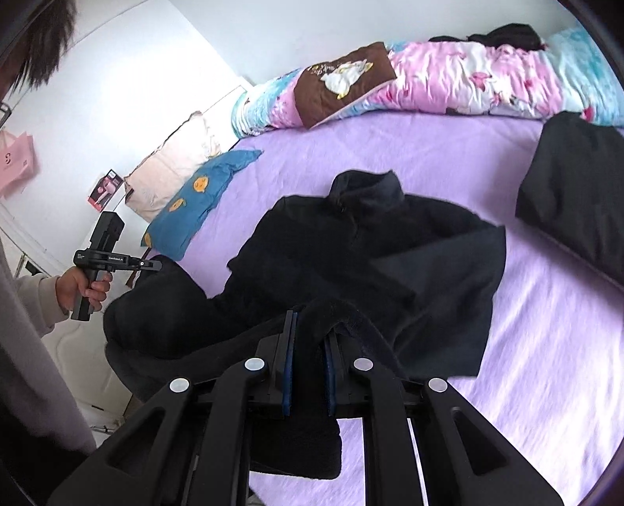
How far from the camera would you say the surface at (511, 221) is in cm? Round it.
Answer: 32
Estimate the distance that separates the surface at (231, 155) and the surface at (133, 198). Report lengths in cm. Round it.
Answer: 55
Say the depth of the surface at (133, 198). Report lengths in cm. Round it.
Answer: 95
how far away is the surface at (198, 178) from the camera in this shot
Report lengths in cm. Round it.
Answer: 102
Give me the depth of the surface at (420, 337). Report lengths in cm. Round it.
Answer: 28
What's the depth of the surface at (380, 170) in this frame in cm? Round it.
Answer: 57
